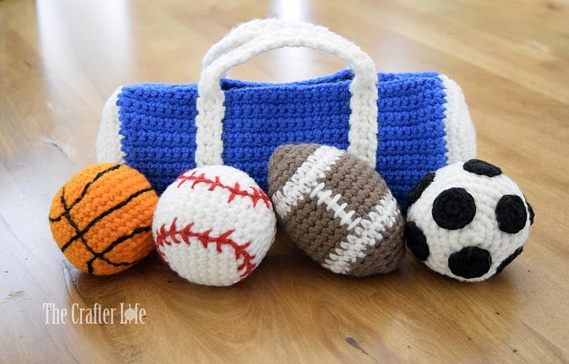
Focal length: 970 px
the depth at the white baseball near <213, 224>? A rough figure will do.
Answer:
Around 0.55 meters
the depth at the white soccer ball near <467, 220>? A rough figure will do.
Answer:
Around 0.55 meters
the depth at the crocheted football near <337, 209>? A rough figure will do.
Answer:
Around 0.56 meters
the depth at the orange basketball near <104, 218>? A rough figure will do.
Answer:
Around 0.56 meters
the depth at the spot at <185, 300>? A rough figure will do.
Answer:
Around 0.57 meters
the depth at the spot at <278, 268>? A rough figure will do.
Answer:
Around 0.60 meters
